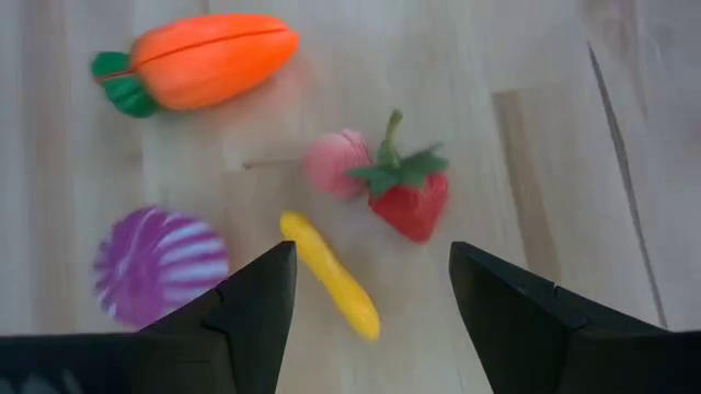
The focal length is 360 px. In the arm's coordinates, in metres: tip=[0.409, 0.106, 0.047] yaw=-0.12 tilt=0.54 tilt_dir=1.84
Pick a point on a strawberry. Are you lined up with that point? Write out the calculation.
Strawberry: at (411, 197)
Going straight down, the gripper lands at: (398, 255)
Offset right in the image ~ 0.007 m
Offset up in the image ~ 0.022 m
Image right, in the arm's axes = (cos(yaw), sin(yaw)) = (cos(-0.12), sin(-0.12)) = (0.993, -0.120)
Image up, in the arm's axes = (-sin(yaw), cos(yaw)) = (0.120, 0.993)
Move = offset right * image right + offset up * image up = 0.007 * (0.993, -0.120) + 0.022 * (0.120, 0.993) = (0.010, 0.021) m
Target = tip + move = (0.409, 0.106) + (0.010, 0.021) = (0.419, 0.127) m
Distance to move = sqrt(0.010**2 + 0.021**2) = 0.023 m
Lined up (within 0.02 m)? 0.023 >= 0.02, so no
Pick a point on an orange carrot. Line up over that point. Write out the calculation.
Orange carrot: at (203, 60)
Going straight down, the gripper lands at: (398, 255)
Offset right in the image ~ -0.080 m
Offset up in the image ~ 0.083 m
Image right, in the arm's axes = (cos(yaw), sin(yaw)) = (cos(-0.12), sin(-0.12)) = (0.993, -0.120)
Image up, in the arm's axes = (-sin(yaw), cos(yaw)) = (0.120, 0.993)
Move = offset right * image right + offset up * image up = -0.080 * (0.993, -0.120) + 0.083 * (0.120, 0.993) = (-0.069, 0.092) m
Target = tip + move = (0.409, 0.106) + (-0.069, 0.092) = (0.340, 0.198) m
Distance to move = sqrt((-0.069)**2 + 0.092**2) = 0.115 m
Lined up already (within 0.02 m)? 0.115 >= 0.02, so no
